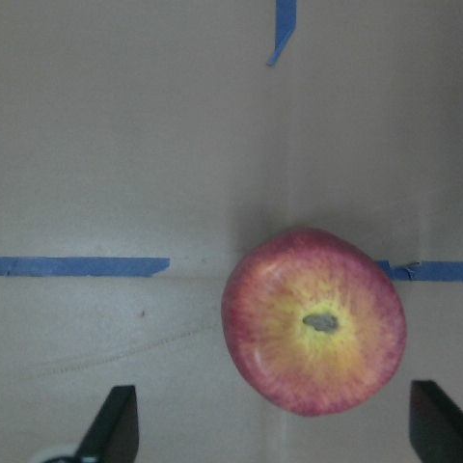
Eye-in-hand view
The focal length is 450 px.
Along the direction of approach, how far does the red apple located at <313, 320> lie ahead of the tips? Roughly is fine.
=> 0.01m along the approach axis.
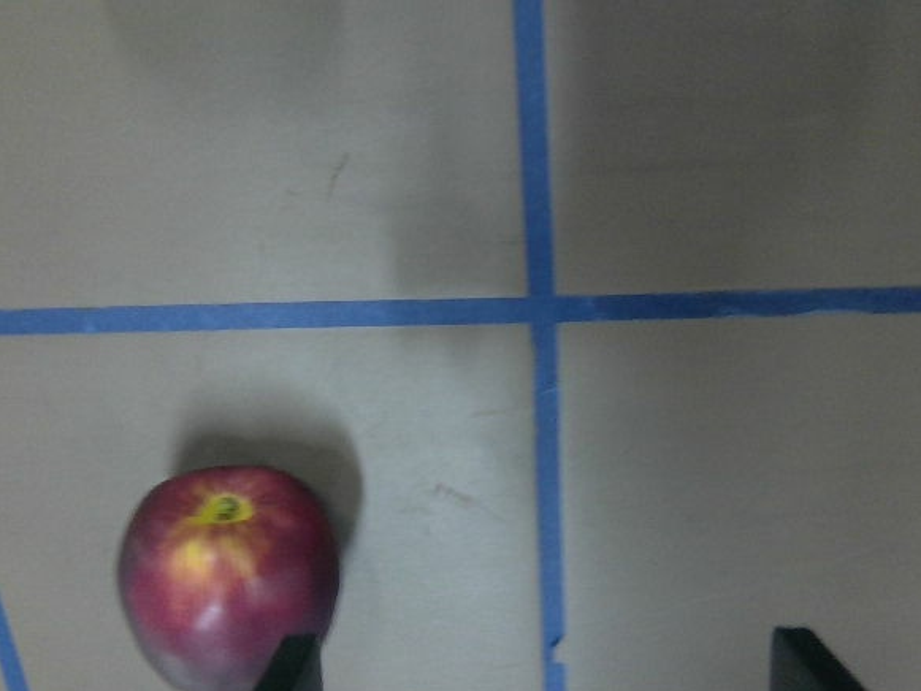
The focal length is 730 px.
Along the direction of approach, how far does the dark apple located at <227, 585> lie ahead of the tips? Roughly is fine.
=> 0.08m along the approach axis.
